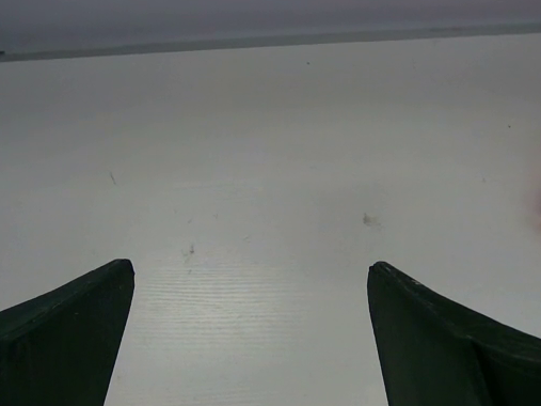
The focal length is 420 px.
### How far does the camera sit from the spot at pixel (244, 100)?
53 cm

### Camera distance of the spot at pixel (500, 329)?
9 cm

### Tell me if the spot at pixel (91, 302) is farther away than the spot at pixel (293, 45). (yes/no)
no

